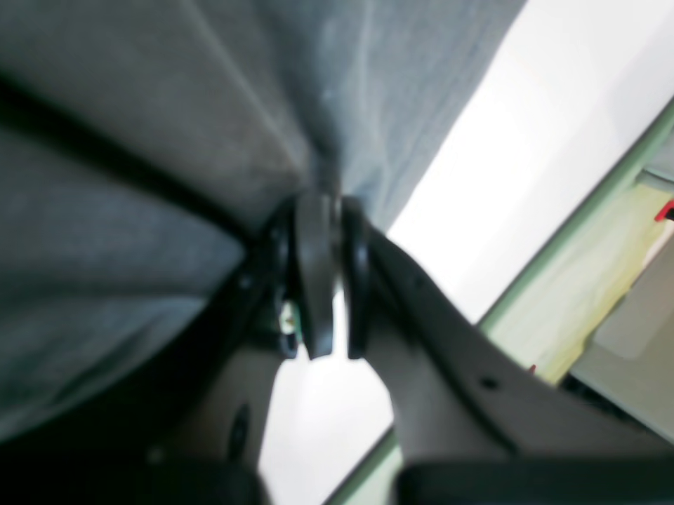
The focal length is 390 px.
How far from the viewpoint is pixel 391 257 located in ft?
0.293

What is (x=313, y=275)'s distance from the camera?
9.5 centimetres

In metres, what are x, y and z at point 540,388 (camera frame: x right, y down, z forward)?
(0.031, 0.021, 0.058)

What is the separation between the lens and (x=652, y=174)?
12.36 inches

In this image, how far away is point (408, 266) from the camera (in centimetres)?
8.6

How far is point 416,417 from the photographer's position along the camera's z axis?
76 mm

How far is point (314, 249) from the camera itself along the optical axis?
0.315 ft

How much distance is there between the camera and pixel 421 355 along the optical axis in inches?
2.68

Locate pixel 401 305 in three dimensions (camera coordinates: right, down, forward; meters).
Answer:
(0.013, 0.011, 0.077)

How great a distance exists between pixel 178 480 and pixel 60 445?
0.018 meters

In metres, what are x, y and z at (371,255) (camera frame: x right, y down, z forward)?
(0.008, 0.001, 0.092)

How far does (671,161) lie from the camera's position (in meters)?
0.330

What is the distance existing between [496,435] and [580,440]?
0.011 meters

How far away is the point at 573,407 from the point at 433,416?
22 millimetres

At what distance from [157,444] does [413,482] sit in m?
0.030

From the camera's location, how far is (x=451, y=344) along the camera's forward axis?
0.066m

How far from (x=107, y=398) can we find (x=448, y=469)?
1.82 inches

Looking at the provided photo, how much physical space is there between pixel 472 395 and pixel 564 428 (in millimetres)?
12
